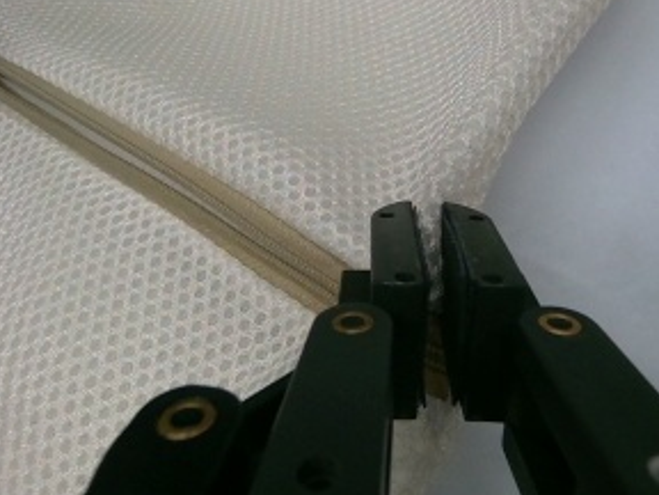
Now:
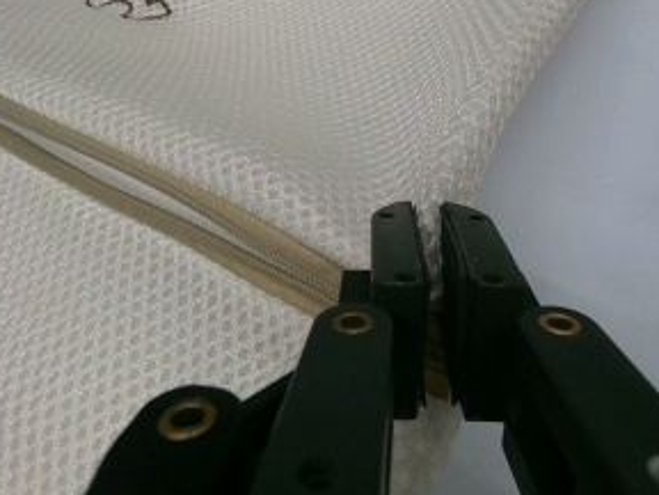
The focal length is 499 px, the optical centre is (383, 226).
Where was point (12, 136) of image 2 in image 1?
[39, 107]
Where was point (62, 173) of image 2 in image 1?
[86, 142]
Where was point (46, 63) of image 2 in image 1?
[75, 34]
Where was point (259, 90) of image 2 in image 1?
[288, 57]
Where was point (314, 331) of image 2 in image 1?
on the gripper
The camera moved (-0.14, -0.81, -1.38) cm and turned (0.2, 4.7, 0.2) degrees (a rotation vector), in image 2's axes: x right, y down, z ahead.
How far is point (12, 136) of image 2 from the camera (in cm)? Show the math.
In image 1: (39, 107)
Lens distortion: small
With the camera's turn undone = (39, 107) rotated by (-0.2, -4.7, -0.2) degrees = (-25, 103)
Disparity in x = -25 - 12 = -37 px
Pixels from centre = -25 - 383 = -408 px
Depth = (focal length × move right - pixels from centre × move ahead) / disparity = (499 × (-0.14) - (-408) × (-1.38)) / (-37) = (-69.86 - 563.04) / (-37) = -632.9 / (-37) = 17.1 cm
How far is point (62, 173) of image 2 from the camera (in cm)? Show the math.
In image 1: (86, 142)
Lens distortion: small
With the camera's turn undone = (86, 142) rotated by (-0.2, -4.7, -0.2) degrees = (27, 140)
Disparity in x = 27 - 62 = -35 px
Pixels from centre = 27 - 383 = -356 px
Depth = (focal length × move right - pixels from centre × move ahead) / disparity = (499 × (-0.14) - (-356) × (-1.38)) / (-35) = (-69.86 - 491.28) / (-35) = -561.14 / (-35) = 16.0 cm
